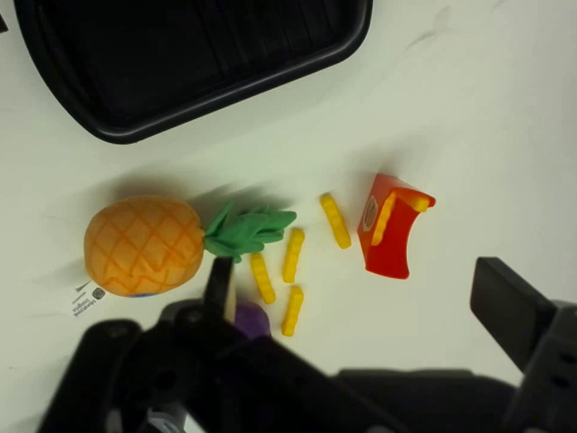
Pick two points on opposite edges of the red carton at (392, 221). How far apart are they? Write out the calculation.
Physical size ≈ 7.6 cm
Endpoints: (374, 273), (406, 185)
Apparent size = √((406 - 374)² + (273 - 185)²) = 94 px
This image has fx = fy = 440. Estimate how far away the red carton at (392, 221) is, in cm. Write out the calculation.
Distance = focal length × physical size / apparent size = 440 × 7.6 / 94 = 35.6 cm
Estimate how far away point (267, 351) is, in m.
0.094
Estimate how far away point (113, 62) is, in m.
0.351
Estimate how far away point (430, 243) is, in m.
0.427
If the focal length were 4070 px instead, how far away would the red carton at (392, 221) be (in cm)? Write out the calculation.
Distance = focal length × physical size / apparent size = 4070 × 7.6 / 94 = 329.1 cm
